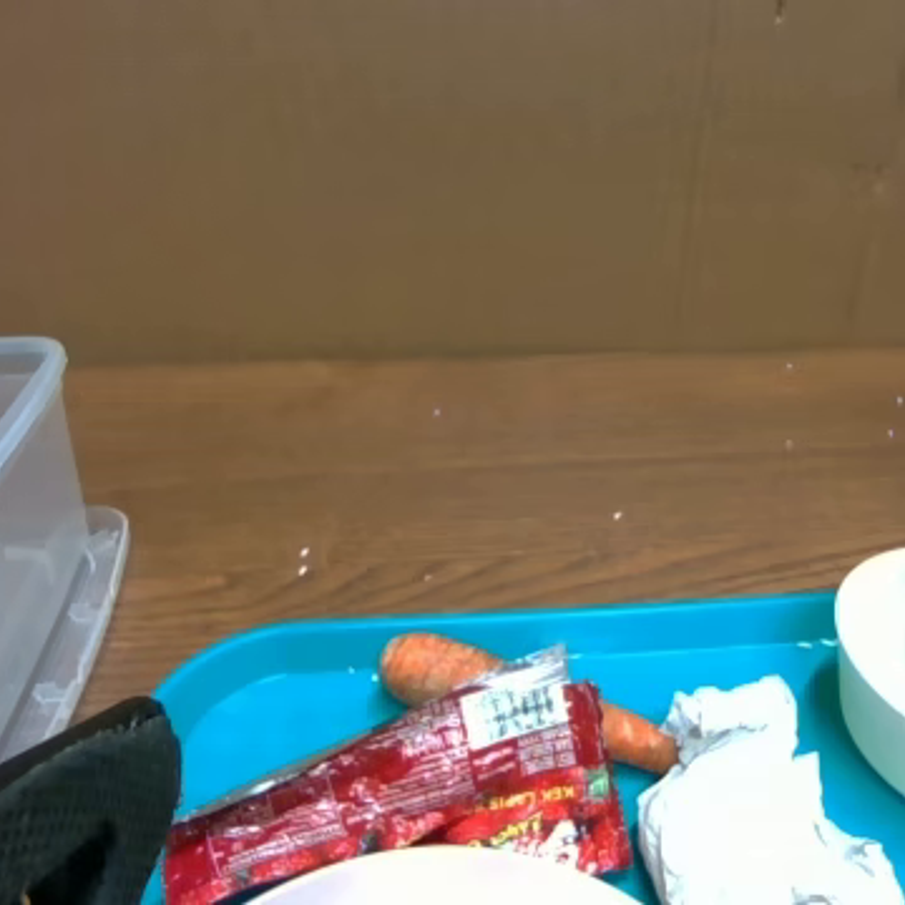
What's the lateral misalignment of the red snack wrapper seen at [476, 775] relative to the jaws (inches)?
1.2 left
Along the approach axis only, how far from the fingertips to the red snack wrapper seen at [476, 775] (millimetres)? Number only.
121
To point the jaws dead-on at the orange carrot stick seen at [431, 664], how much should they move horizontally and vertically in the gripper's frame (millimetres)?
51 left, then 131 down
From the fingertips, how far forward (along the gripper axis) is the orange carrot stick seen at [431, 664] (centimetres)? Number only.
16.7
